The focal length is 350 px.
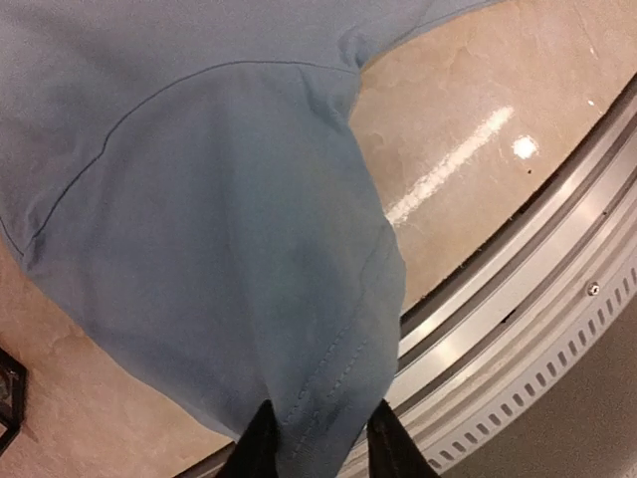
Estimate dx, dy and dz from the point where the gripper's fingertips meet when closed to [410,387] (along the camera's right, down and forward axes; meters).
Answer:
(0.052, 0.036, 0.095)

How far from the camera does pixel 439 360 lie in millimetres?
186

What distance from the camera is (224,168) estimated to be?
14.9 cm

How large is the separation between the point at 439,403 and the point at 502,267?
3.64 inches

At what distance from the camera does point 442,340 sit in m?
0.183

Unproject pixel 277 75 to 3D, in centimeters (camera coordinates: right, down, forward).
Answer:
(-1.8, -7.1, 14.1)

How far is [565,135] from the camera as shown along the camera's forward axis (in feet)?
0.535

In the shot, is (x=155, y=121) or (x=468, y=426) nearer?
(x=155, y=121)

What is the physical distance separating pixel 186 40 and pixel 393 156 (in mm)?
112

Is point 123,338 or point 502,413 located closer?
point 123,338

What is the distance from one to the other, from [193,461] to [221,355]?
10.4 centimetres

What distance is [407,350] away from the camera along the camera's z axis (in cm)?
18.2

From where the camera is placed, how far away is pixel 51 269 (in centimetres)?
15.7

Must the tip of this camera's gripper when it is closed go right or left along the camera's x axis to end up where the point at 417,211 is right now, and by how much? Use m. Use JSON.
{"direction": "right", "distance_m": 0.047}

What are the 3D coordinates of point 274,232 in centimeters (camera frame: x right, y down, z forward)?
(-2.0, -0.3, 15.3)

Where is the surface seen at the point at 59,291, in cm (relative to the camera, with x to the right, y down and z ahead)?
(-14.8, 2.9, 16.1)

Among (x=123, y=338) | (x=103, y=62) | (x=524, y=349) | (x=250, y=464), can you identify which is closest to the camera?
(x=250, y=464)

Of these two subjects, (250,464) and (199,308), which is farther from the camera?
(199,308)

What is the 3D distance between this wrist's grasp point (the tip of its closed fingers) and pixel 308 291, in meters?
0.068

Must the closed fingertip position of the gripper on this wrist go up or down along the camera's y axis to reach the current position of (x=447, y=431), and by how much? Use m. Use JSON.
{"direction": "down", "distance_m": 0.076}

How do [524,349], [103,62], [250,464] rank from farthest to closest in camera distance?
[524,349] → [103,62] → [250,464]

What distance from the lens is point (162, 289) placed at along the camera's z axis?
0.533ft

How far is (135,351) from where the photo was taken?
169mm

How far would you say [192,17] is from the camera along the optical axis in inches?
5.24

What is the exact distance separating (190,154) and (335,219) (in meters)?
0.072

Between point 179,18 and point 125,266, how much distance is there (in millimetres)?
124
